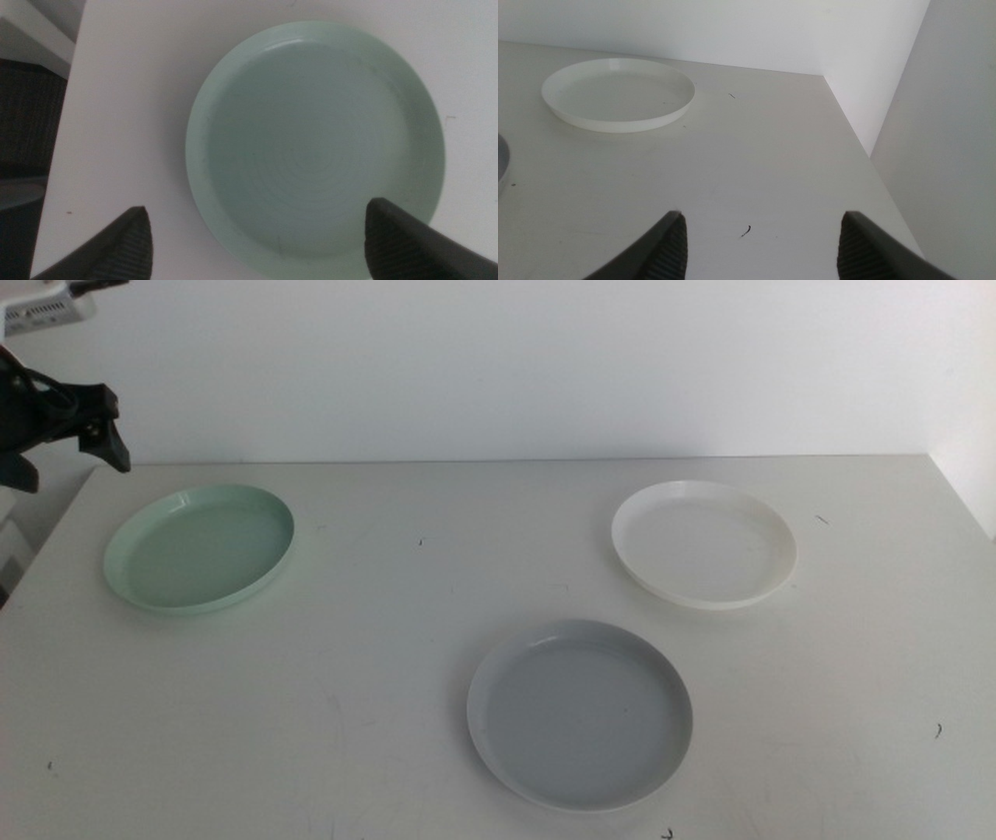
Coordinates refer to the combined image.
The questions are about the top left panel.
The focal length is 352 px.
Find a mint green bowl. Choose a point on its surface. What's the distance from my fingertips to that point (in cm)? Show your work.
Where the fingertips would meet: pixel (260, 231), depth ≈ 11.9 cm
Mint green bowl: pixel (316, 140), depth ≈ 27.2 cm
Forward = object depth - fingertip depth = 27.2 - 11.9 = 15.3 cm
Right of the fingertips ≈ 4.8 cm
Down from the fingertips ≈ -3.1 cm
Total distance = √(forward² + right² + down²) = √(15.3² + 4.8² + (-3.1)²) = 16.3 cm
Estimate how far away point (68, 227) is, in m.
0.25
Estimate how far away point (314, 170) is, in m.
0.27
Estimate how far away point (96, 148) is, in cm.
26.0
